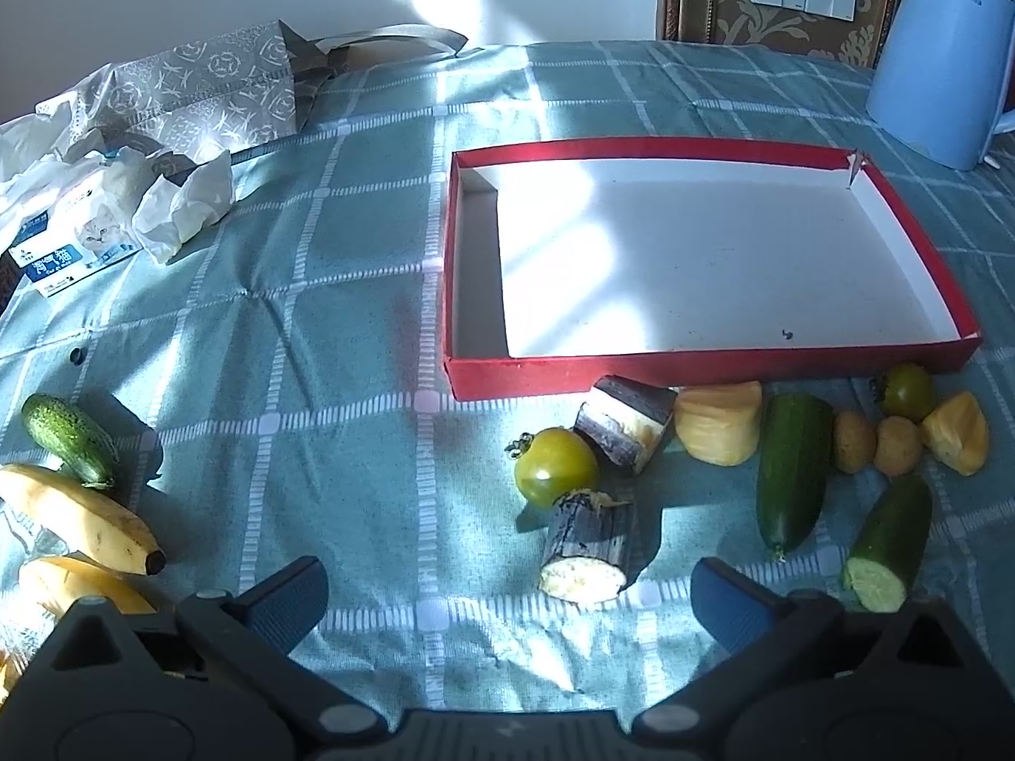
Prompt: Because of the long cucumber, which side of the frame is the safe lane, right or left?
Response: Left

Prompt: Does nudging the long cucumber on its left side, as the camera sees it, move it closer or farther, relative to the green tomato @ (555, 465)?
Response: Farther

